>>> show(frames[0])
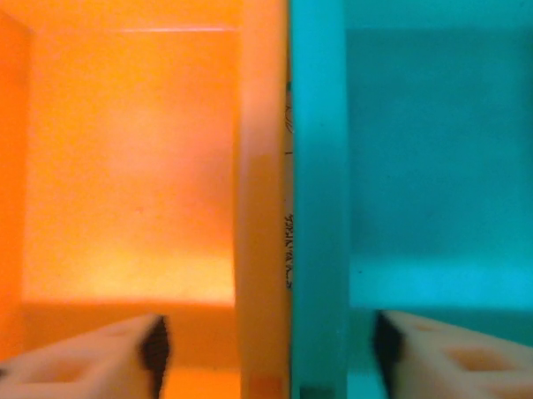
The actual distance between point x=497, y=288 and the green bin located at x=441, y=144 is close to 6 cm.
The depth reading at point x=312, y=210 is 6 cm.
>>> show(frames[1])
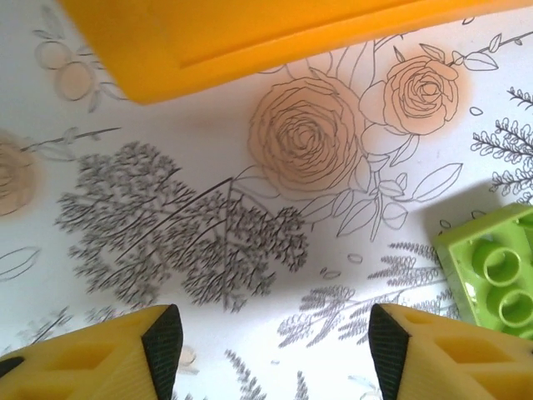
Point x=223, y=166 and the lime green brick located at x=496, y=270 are 10 cm apart.
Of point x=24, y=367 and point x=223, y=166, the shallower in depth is point x=24, y=367.
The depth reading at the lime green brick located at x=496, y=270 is 11 cm.
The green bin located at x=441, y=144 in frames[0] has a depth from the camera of 14 cm.
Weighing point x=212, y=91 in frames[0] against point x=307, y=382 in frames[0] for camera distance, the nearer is point x=307, y=382 in frames[0].
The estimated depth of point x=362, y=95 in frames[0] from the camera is 14 cm.
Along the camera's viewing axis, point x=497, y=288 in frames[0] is 14 cm out.
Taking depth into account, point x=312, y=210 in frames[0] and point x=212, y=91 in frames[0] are 10 cm apart.
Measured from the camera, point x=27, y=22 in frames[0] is 14 cm away.
